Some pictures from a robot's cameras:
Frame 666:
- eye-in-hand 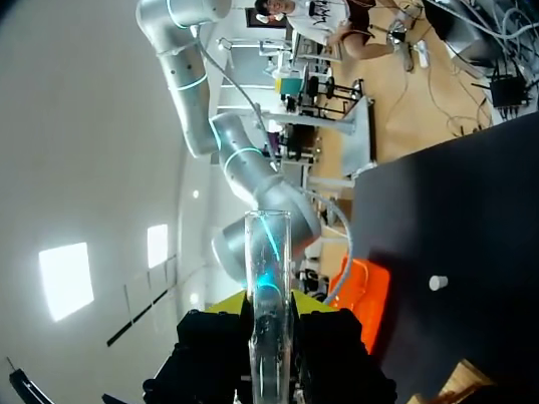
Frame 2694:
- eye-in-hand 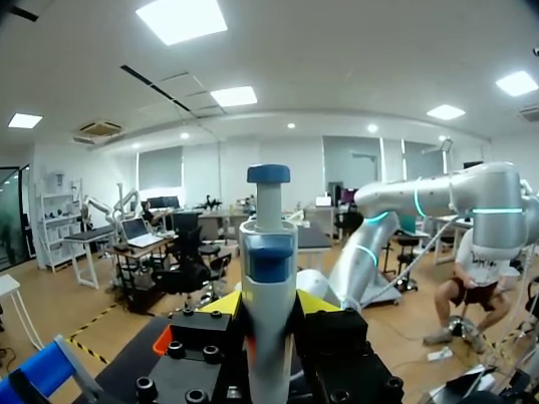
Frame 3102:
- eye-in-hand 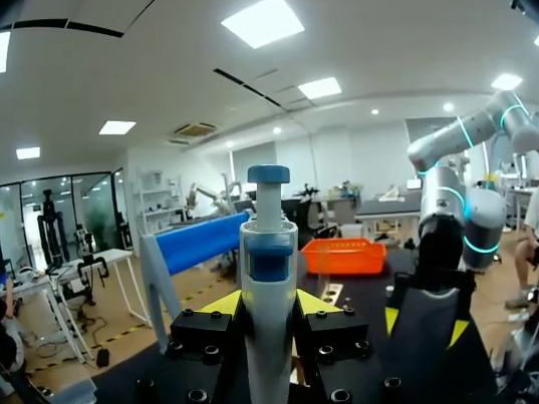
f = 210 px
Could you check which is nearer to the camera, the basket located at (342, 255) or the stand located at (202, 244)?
The stand
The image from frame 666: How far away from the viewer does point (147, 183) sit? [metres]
2.5 m
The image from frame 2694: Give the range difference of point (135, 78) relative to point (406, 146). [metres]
-3.1 m
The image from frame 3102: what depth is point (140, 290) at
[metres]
2.3 m
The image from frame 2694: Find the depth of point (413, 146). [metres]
4.9 m
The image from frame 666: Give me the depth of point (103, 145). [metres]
1.6 m
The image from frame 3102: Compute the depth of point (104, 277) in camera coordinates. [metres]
1.2 m
